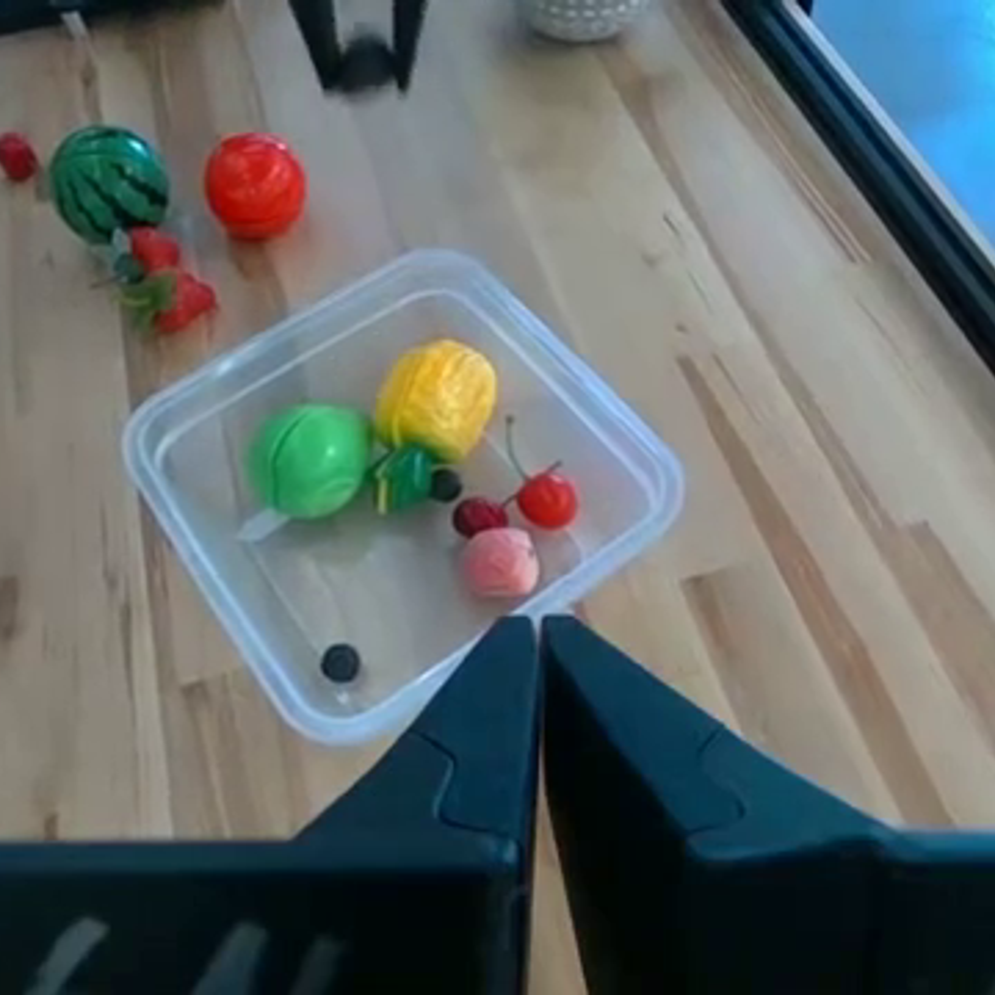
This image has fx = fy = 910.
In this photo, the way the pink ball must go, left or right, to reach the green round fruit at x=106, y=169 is left.
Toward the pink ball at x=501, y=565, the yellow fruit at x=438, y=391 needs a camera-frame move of 2.6 cm to the right, 7.4 cm down and 1.8 cm back.
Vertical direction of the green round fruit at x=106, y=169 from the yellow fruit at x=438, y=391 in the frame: up
